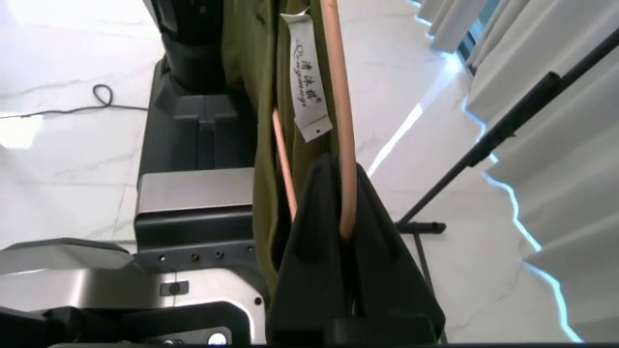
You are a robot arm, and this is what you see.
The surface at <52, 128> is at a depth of 112.9 cm.
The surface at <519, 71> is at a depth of 135.3 cm.
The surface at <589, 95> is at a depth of 104.8 cm.
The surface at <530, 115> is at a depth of 66.1 cm.
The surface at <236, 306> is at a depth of 30.7 cm.
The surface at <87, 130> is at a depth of 114.4 cm.
